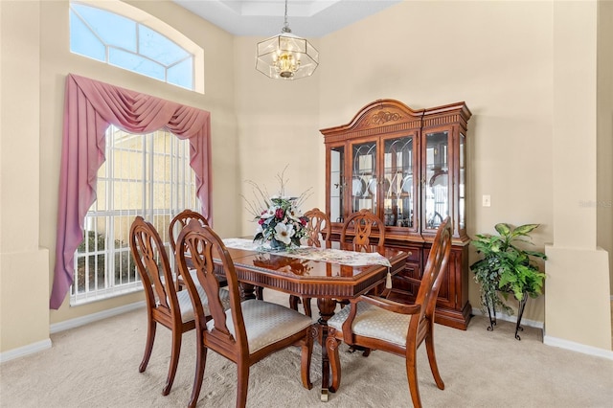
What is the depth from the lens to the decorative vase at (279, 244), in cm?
223.2
